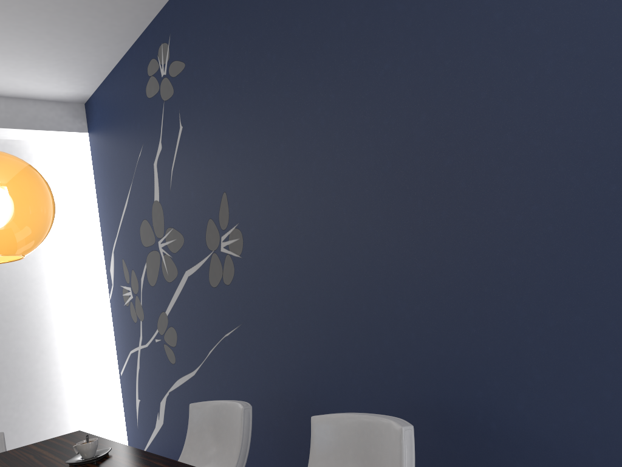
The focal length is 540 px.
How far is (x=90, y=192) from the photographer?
5.54 meters

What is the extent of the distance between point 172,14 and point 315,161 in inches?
74.5

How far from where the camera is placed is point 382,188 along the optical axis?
2.39m

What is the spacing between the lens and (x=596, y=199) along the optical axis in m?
1.70

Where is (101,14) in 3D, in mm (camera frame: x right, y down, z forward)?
(-1508, -1574, 3883)

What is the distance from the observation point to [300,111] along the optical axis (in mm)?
2792

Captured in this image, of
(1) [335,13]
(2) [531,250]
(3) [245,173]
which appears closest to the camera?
(2) [531,250]

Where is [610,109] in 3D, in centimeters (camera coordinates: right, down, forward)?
(92, -38, 165)

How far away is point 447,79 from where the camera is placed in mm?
2091

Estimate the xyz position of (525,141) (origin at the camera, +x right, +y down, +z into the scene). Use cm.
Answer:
(74, -32, 187)

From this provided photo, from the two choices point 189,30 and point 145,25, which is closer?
point 189,30

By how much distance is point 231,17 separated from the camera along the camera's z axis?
3.23 m

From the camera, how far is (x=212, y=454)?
2.79 meters

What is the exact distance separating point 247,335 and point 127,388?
2230mm

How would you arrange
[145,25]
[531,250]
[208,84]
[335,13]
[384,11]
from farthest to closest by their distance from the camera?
[145,25]
[208,84]
[335,13]
[384,11]
[531,250]

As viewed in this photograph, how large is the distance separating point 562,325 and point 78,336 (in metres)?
4.65

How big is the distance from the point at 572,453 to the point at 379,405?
88cm

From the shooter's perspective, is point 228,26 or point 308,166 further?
point 228,26

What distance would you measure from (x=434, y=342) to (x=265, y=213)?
1.28 meters

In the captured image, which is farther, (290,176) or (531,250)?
(290,176)

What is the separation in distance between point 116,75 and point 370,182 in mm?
3187

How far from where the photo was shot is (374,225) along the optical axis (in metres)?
2.44

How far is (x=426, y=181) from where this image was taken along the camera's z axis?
2.20 metres
